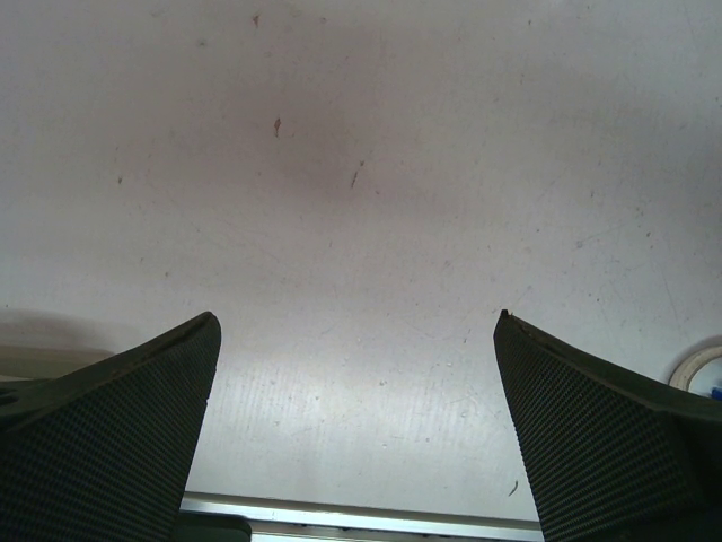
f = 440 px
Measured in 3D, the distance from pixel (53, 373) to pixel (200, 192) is 138mm.
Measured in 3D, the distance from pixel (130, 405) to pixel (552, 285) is 282mm.
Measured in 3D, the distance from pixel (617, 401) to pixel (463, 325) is 220mm.
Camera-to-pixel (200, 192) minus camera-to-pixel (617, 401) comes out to 185mm.
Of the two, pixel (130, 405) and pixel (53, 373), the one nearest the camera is pixel (130, 405).
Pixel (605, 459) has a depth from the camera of 84mm.
